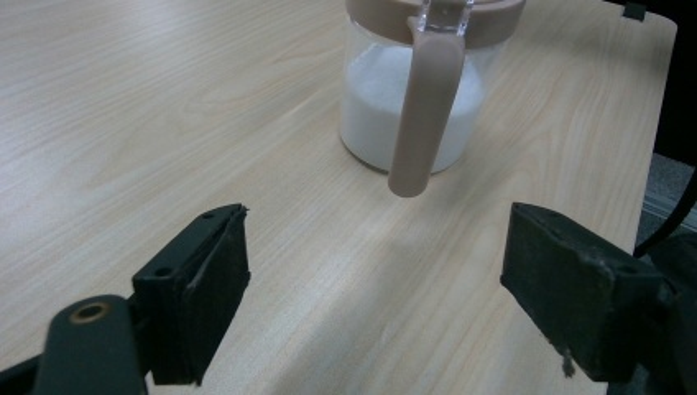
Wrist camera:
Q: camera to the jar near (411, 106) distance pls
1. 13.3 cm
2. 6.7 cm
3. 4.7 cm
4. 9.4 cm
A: 1
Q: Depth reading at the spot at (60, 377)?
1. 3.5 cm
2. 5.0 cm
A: 2
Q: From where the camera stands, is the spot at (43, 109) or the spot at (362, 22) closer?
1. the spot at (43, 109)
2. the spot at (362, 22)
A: 2
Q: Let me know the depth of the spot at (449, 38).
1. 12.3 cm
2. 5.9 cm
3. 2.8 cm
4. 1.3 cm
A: 1
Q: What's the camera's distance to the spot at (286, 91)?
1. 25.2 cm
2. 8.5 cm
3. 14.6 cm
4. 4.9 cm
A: 1
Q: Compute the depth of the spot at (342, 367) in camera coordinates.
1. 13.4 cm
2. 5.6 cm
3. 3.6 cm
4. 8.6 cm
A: 1
